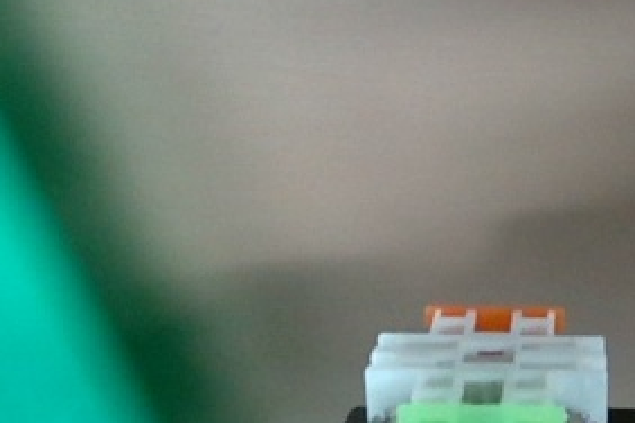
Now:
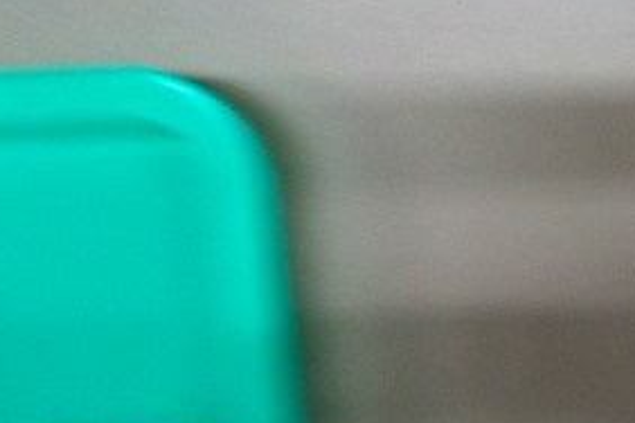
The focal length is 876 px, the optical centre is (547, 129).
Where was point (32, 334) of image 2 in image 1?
out of view
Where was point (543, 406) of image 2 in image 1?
[347, 0]
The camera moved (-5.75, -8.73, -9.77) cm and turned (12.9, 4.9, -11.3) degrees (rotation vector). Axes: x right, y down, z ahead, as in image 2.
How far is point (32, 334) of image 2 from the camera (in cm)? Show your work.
Same point in image 1: out of view, so can't triangulate
Depth by eye ≈ 28.8 cm
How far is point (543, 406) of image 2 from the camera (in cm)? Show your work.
Same point in image 1: (347, 0)
Lens distortion: small
Corrected for the turn = (347, 0) rotated by (-12.9, -4.9, 11.3) degrees = (280, 152)
Disparity in x = 280 - 543 = -263 px
Pixels from centre = 280 - 547 = -267 px
Depth = (focal length × move right - pixels from centre × move ahead) / disparity = (876 × (-5.75) - (-267) × (-9.77)) / (-263) = (-5037 - 2608.59) / (-263) = -7645.59 / (-263) = 29.1 cm
